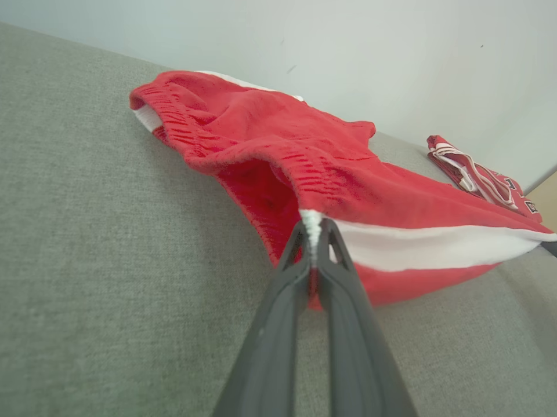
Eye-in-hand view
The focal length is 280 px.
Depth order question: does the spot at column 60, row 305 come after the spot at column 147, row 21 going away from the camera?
No.

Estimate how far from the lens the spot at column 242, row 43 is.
It's about 0.468 m away.

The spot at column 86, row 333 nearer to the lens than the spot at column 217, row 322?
Yes.

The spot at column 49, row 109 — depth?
Approximately 0.190 m.

